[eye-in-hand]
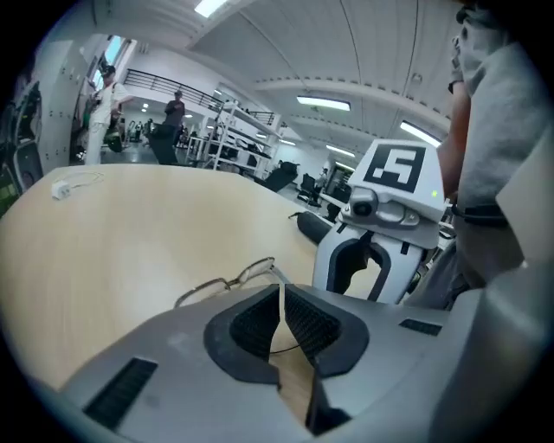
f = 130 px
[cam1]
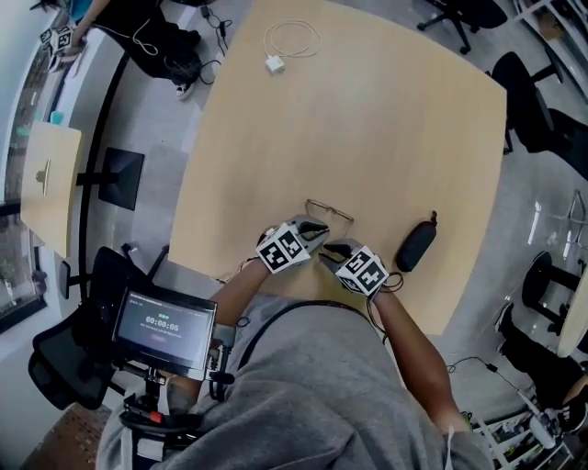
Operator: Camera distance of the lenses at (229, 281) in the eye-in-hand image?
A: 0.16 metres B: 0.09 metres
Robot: A
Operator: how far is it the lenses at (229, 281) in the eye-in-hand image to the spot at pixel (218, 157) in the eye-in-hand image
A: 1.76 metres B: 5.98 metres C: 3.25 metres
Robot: C
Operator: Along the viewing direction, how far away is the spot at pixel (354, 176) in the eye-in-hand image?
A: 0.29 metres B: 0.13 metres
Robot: B
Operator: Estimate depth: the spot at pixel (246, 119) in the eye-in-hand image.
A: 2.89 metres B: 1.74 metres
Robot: A
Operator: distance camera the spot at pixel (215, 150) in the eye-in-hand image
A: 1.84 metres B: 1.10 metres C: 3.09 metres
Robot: C
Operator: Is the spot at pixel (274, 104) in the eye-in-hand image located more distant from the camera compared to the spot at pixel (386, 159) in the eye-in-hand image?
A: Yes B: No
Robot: A
